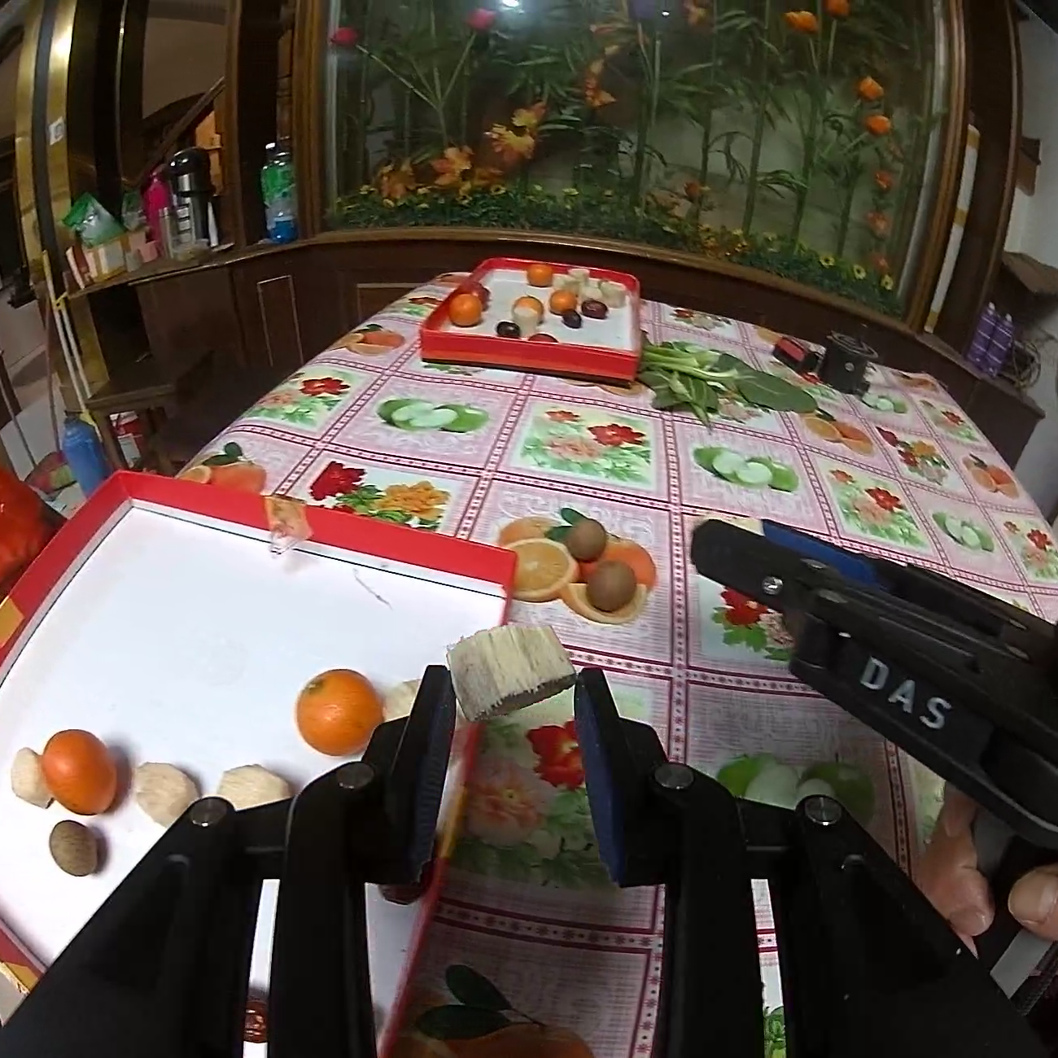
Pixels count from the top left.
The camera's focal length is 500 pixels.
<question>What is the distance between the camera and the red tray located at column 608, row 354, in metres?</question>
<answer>0.401 metres</answer>
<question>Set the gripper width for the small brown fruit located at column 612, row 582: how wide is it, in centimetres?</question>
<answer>2.5 centimetres</answer>
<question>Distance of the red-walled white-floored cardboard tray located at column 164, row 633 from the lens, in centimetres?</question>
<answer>20.1 centimetres</answer>
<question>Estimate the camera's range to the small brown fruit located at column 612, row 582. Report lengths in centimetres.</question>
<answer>23.8 centimetres</answer>
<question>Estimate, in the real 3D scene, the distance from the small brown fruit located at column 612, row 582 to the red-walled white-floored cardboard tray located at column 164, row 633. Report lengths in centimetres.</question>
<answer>22.3 centimetres</answer>
